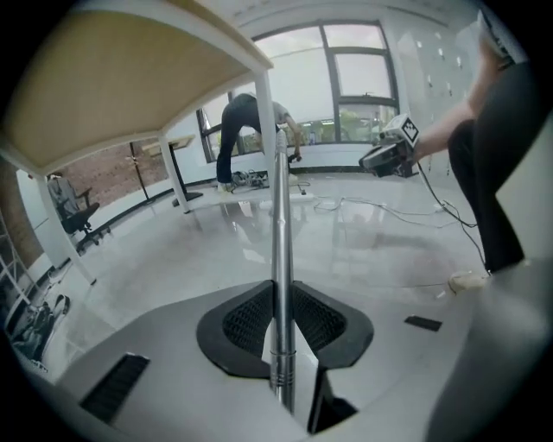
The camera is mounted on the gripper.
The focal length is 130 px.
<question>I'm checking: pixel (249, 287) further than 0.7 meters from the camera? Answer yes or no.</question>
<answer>No</answer>
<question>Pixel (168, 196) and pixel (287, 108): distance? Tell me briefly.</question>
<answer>Pixel (168, 196) and pixel (287, 108) sit about 2.45 meters from each other.</answer>
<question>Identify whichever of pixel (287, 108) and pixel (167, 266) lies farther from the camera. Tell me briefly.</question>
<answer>Looking at pixel (287, 108) and pixel (167, 266), the one further back is pixel (287, 108).</answer>
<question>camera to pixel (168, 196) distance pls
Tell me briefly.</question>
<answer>Along the camera's viewing axis, pixel (168, 196) is 1.92 meters out.</answer>
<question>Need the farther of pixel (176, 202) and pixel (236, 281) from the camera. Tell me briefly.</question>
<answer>Depth comparison of pixel (176, 202) and pixel (236, 281): the farther is pixel (176, 202).</answer>
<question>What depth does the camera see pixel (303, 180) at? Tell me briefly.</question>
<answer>Pixel (303, 180) has a depth from the camera of 1.36 meters.</answer>
